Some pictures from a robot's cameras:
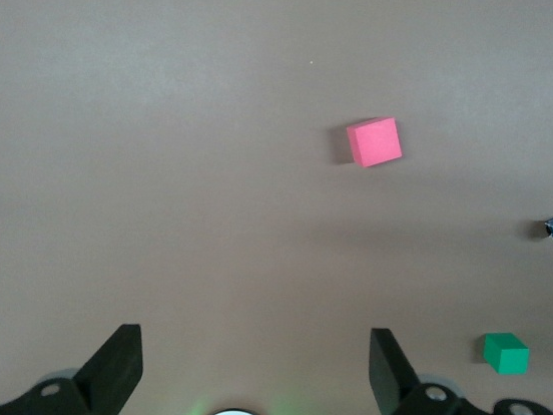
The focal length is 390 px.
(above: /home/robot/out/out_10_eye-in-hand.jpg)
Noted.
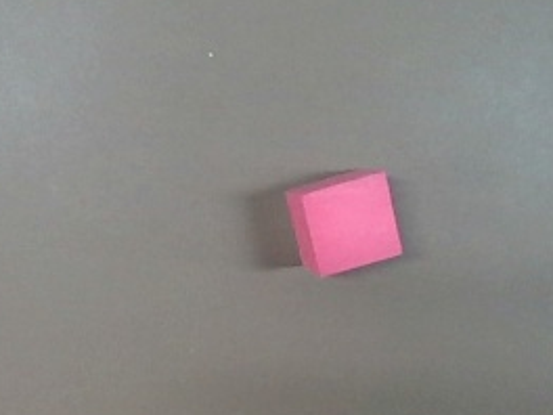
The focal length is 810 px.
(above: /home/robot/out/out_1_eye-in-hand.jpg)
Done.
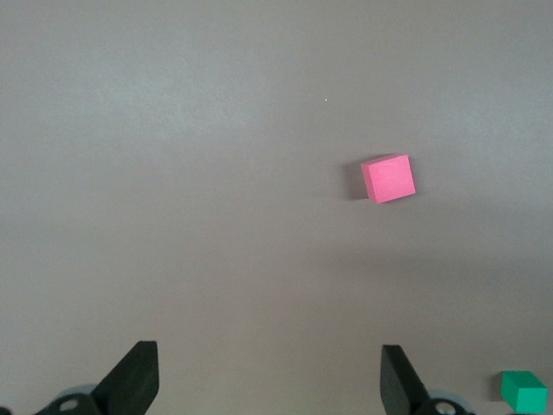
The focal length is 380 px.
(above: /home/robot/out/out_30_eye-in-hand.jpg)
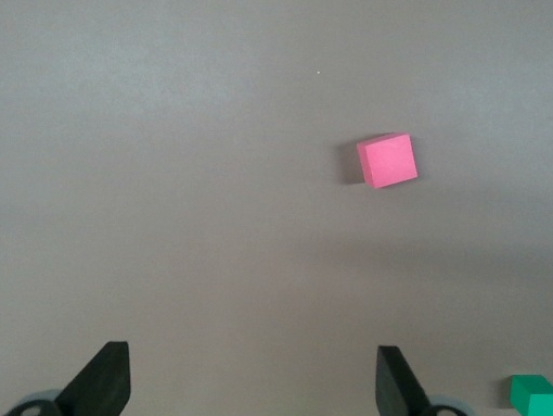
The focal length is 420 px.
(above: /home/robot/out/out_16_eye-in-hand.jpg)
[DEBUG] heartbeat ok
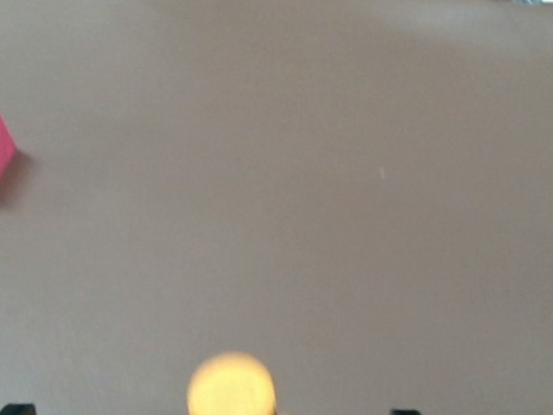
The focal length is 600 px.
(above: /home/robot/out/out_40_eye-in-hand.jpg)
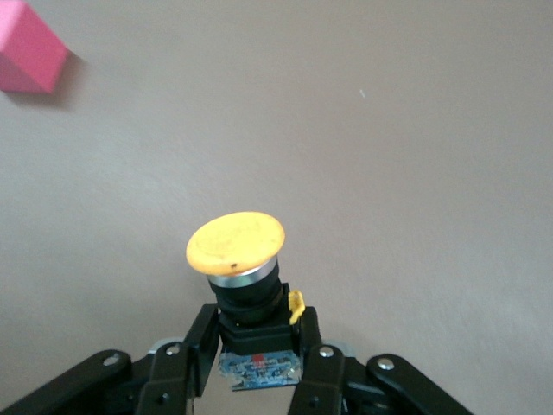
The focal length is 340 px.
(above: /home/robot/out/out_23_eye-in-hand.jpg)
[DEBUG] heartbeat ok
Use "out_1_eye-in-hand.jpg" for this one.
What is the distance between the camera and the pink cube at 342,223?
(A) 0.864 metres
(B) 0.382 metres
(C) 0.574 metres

C

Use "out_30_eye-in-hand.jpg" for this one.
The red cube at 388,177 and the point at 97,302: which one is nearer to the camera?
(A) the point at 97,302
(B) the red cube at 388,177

B

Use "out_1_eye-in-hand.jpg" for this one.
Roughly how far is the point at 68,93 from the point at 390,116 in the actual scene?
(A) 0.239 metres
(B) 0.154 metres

A

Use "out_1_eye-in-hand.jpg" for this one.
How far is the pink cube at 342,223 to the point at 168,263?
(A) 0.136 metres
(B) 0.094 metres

A

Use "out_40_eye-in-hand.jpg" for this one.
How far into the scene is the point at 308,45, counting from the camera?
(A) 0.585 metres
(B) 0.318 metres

A

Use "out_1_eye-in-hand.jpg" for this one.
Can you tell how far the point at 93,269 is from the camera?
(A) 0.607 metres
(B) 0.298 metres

A

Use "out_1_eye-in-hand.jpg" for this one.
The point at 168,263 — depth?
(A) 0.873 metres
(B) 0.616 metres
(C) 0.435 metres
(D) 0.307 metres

B

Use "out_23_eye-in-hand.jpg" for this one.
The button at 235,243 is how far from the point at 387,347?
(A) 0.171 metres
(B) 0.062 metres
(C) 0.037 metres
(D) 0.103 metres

A

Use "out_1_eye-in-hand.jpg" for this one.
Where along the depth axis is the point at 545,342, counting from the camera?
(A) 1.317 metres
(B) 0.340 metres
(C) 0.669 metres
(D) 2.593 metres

C

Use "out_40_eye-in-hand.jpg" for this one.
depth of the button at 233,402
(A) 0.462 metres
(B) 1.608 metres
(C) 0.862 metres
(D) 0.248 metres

D

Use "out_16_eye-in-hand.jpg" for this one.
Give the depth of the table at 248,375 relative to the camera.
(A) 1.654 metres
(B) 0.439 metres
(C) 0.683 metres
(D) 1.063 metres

C

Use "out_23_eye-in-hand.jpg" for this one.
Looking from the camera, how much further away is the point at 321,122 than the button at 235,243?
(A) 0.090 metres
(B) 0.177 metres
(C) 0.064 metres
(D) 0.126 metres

B

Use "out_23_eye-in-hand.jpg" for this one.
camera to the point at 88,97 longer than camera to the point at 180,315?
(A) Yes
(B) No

A

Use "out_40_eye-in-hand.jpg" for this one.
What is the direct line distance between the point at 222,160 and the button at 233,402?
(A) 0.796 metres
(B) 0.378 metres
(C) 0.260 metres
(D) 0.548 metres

C

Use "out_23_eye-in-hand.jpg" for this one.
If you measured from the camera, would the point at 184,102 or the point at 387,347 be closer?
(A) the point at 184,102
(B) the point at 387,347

B

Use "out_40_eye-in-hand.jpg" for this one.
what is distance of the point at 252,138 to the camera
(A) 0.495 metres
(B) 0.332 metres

A

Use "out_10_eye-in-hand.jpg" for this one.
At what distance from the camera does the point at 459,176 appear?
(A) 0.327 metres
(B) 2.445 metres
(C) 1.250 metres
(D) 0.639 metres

D

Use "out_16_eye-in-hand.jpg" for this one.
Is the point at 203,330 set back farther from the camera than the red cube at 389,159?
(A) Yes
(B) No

A

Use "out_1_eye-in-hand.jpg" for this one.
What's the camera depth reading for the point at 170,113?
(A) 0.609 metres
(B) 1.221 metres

A

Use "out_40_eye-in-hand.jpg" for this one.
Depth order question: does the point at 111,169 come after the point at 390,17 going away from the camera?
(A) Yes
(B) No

B

